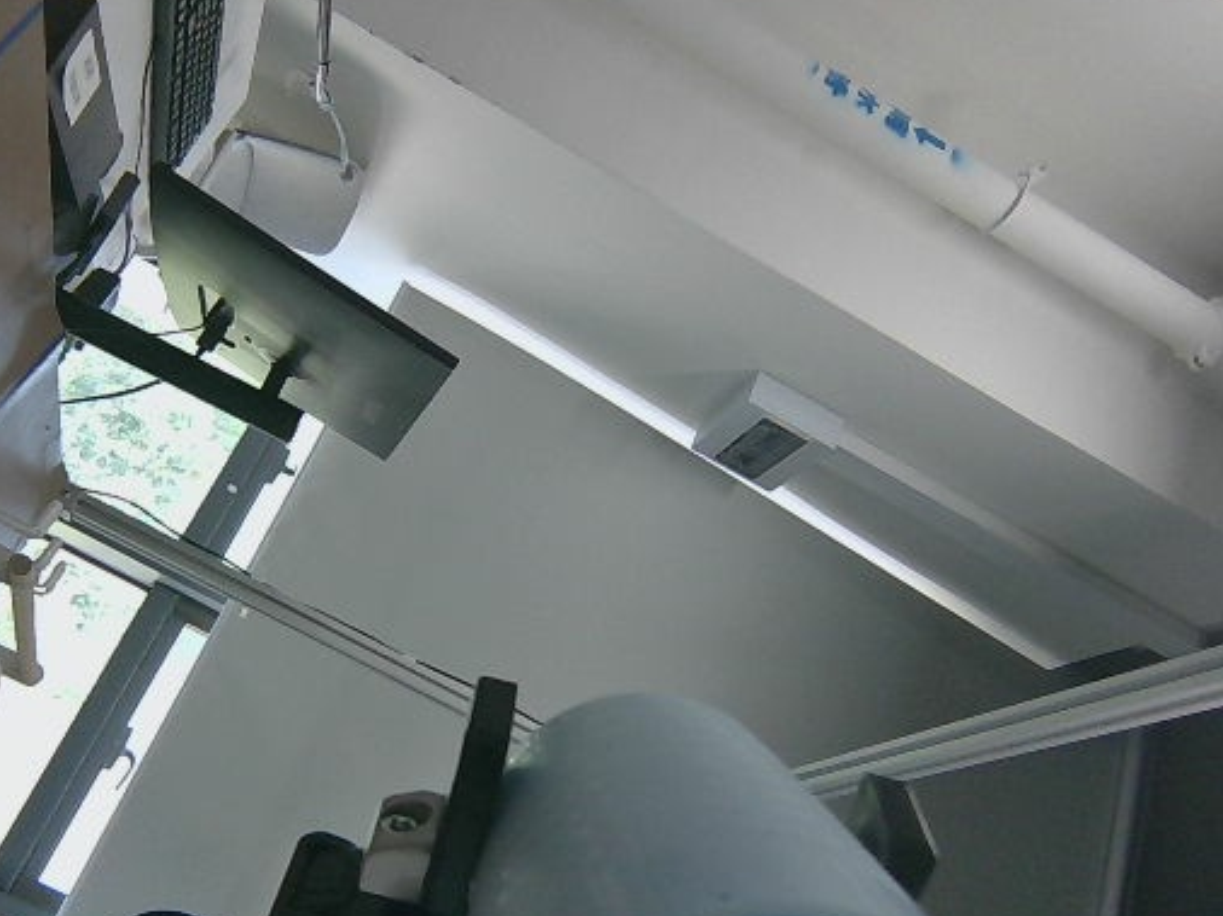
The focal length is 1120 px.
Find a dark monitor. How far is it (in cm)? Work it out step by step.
Location: (310, 341)
Edges: (154, 238), (419, 412)
Span in the image = sqrt((419 - 154)^2 + (412 - 238)^2) = 317 px
True span ≈ 31.5 cm
Distance = focal length * true span / span in the image = 1120 * 31.5 / 317 = 111.3 cm
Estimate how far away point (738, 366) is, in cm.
264.7
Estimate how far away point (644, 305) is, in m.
2.600
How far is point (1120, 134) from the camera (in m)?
2.533
